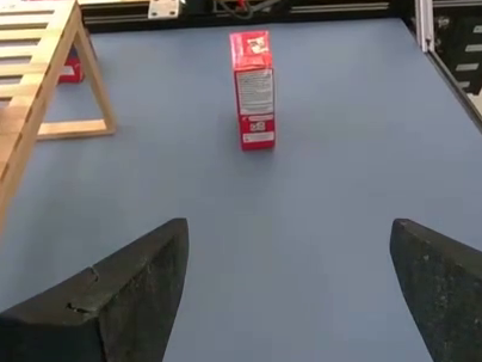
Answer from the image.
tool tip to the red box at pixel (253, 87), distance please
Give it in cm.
30.5 centimetres
